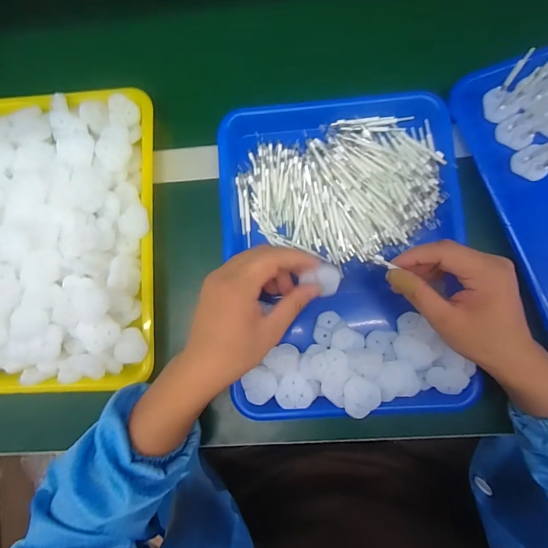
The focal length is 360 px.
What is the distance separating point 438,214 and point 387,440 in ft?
1.053

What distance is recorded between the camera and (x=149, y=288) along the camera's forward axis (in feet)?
1.255

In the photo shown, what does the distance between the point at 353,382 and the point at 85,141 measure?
37.9 cm

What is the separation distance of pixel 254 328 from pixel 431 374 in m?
0.194

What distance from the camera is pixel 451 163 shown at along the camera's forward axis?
373mm

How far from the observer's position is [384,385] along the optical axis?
351 mm

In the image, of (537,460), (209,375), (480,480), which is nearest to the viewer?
(209,375)

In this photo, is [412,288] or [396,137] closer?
[412,288]

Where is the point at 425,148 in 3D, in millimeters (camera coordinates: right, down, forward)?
(164, -136, 388)

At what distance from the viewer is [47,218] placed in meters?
0.367

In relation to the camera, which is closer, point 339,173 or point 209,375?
point 209,375

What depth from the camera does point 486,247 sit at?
390mm

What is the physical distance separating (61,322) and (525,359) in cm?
43.4

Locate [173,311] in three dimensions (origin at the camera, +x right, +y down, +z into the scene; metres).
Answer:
(-0.116, 0.044, 0.414)

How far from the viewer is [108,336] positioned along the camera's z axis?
36.4 centimetres

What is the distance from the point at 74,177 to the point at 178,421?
0.266 metres

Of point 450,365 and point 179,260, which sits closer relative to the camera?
point 450,365

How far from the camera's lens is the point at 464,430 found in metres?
0.428

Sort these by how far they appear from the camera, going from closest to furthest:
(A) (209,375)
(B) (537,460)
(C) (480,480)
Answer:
(A) (209,375) → (B) (537,460) → (C) (480,480)

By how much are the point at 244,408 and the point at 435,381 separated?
194 mm

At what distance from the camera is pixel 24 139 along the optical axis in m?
0.383

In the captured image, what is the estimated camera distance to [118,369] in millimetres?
378

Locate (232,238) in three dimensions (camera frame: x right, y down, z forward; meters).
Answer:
(-0.045, -0.038, 0.389)
